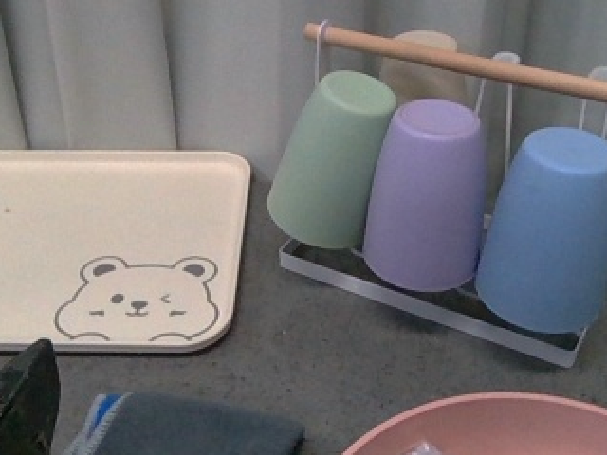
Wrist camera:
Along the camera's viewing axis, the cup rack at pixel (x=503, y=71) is 0.509 metres out.
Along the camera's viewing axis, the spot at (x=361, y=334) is 0.537 metres out.
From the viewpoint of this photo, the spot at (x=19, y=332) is 0.529 metres away.
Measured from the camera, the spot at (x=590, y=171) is 0.408 metres away.
